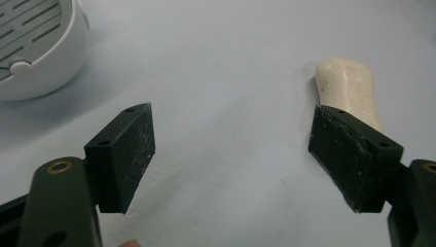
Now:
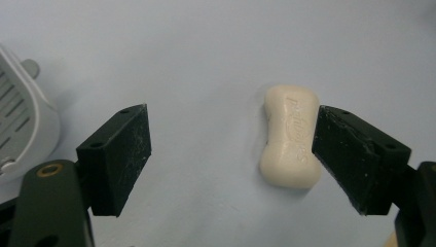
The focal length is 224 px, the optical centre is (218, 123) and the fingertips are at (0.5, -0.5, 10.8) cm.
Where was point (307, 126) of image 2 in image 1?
[369, 95]
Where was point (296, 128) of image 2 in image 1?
[358, 95]
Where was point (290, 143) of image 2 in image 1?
[354, 109]
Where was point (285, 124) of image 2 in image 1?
[347, 90]
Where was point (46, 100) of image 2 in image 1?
[84, 10]
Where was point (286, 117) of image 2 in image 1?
[347, 84]
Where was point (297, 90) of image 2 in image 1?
[355, 61]
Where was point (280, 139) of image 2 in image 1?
[342, 104]
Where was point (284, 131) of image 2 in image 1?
[346, 96]
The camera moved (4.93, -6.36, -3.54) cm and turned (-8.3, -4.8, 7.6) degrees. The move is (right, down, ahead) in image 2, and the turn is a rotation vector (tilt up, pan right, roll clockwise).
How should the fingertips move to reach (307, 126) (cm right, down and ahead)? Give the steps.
Match in image 1: (369, 95)
Lens distortion: small
With the camera's turn undone = (369, 95) rotated by (8.3, 4.8, -7.6) degrees = (397, 35)
Disparity in y = 35 - 126 = -91 px
Pixels from centre = 35 - 123 = -88 px
Depth = (focal length * move down - pixels from centre * move ahead) / disparity = (224 * (-6.36) - (-88) * (-3.54)) / (-91) = (-1424.64 - 311.52) / (-91) = -1736.16 / (-91) = 19.1 cm
Right of the camera ≈ 7.7 cm
Down from the camera ≈ 0.2 cm
Offset = (right, down, depth) - fingertips = (7.7, 0.2, 19.1) - (0.5, -0.5, 10.8) = (7.2, 0.7, 8.3) cm
Between the fingers? no
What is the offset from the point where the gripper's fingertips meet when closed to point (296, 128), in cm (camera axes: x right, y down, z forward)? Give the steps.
Match in image 1: (358, 95)
Lens distortion: small
With the camera's turn undone = (358, 95) rotated by (8.3, 4.8, -7.6) degrees = (384, 37)
Disparity in y = 37 - 128 = -91 px
Pixels from centre = 37 - 123 = -86 px
Depth = (focal length * move down - pixels from centre * move ahead) / disparity = (224 * (-6.36) - (-86) * (-3.54)) / (-91) = (-1424.64 - 304.44) / (-91) = -1729.08 / (-91) = 19.0 cm
Right of the camera = (x - centre x) * depth / focal length = (296 - 218) * 19.0 / 224 = 6.6 cm
Down from the camera = (y - centre y) * depth / focal length = (128 - 123) * 19.0 / 224 = 0.4 cm
Offset = (right, down, depth) - fingertips = (6.6, 0.4, 19.0) - (0.5, -0.5, 10.8) = (6.1, 0.9, 8.2) cm
Between the fingers? no
